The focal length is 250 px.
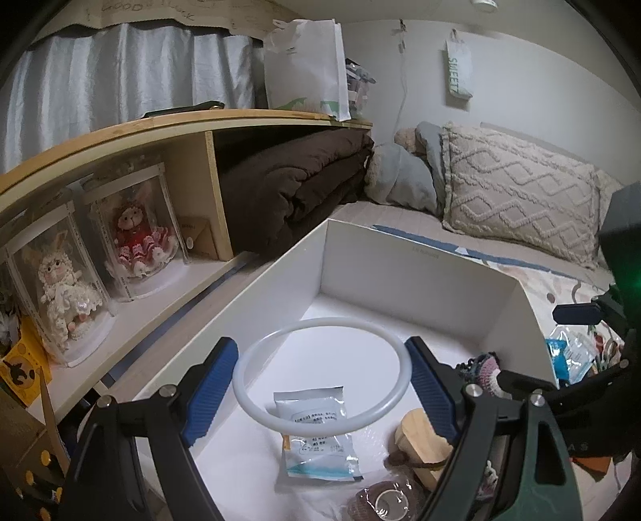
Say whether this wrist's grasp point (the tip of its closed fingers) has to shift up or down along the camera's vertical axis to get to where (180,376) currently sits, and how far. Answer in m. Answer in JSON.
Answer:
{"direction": "down", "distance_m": 0.025}

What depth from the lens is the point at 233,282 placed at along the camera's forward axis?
0.44m

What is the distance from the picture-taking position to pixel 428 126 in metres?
0.73

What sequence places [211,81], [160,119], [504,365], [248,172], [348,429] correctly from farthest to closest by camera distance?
1. [211,81]
2. [248,172]
3. [160,119]
4. [504,365]
5. [348,429]

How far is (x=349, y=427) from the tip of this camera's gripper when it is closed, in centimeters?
6.0

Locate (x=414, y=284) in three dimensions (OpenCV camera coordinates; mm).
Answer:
(123, 13, 294)

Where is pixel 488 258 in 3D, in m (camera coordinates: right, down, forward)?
(0.406, -0.039, 0.484)

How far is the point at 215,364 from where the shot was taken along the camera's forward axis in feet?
0.31

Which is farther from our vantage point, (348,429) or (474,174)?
(474,174)

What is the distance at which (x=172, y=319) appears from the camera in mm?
350

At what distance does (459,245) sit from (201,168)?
2.161 feet

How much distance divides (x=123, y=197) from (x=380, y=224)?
2.099ft

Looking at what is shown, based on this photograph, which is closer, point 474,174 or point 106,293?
point 106,293

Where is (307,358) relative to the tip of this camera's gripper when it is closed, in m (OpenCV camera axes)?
(-0.010, 0.059, 0.135)

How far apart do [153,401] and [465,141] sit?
892mm

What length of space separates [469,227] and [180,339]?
2.637 ft

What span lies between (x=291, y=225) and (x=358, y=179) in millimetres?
409

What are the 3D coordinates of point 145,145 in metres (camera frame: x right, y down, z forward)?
(-0.251, -0.189, 0.257)

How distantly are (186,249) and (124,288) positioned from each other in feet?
0.52

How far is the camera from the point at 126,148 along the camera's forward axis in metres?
0.22

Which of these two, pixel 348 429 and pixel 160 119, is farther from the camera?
pixel 160 119

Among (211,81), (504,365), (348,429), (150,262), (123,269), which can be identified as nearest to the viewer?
(348,429)

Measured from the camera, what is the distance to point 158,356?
283 millimetres

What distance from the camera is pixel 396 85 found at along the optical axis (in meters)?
0.91

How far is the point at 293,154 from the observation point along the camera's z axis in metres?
0.49

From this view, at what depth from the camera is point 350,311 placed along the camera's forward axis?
0.34 meters

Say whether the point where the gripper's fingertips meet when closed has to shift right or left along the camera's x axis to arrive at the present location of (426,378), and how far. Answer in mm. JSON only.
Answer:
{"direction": "right", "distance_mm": 46}
